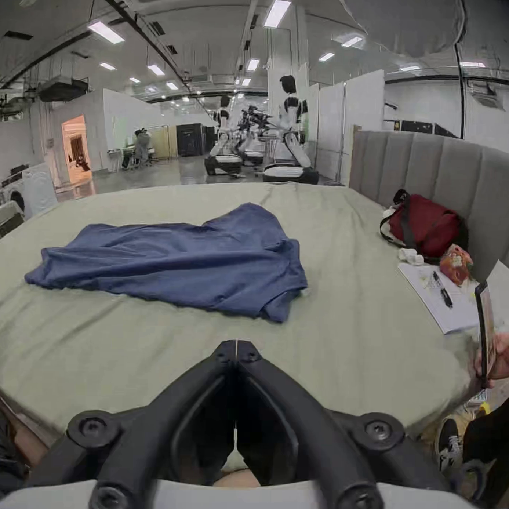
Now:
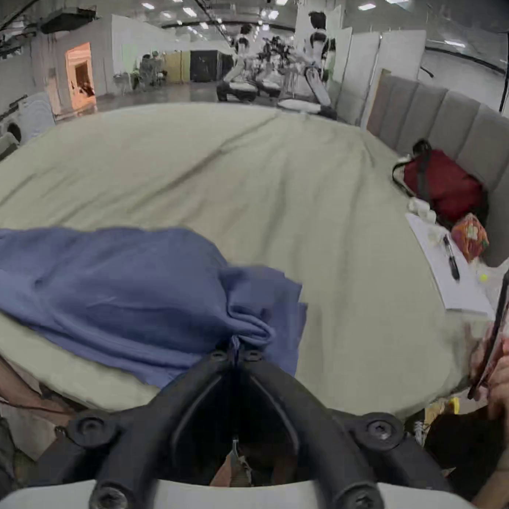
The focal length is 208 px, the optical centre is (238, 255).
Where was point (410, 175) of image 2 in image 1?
[395, 226]
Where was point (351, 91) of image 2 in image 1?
[326, 147]
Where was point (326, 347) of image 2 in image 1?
[356, 384]
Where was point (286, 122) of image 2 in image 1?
[279, 196]
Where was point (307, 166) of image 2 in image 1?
[309, 241]
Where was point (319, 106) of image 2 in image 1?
[301, 169]
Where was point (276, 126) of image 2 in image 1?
[271, 202]
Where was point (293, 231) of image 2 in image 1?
[313, 303]
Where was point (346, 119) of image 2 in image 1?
[328, 176]
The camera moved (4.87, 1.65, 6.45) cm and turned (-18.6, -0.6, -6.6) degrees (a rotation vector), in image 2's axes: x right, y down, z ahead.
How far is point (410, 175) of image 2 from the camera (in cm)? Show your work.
In image 1: (395, 226)
Lens distortion: too large to triangulate
Estimated depth ≈ 39.9 cm
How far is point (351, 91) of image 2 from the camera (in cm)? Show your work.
In image 1: (326, 147)
Lens distortion: too large to triangulate
Estimated depth ≈ 237.8 cm
